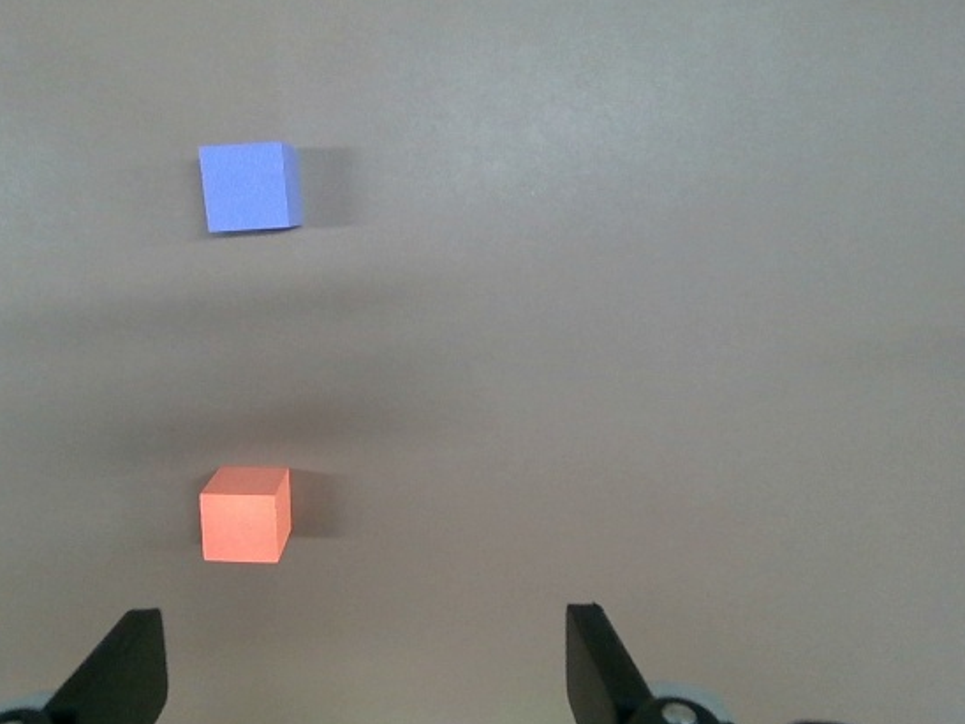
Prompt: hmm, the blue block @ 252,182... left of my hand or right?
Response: Confirmed: left.

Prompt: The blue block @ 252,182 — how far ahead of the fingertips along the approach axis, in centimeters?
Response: About 34.2cm, forward only.

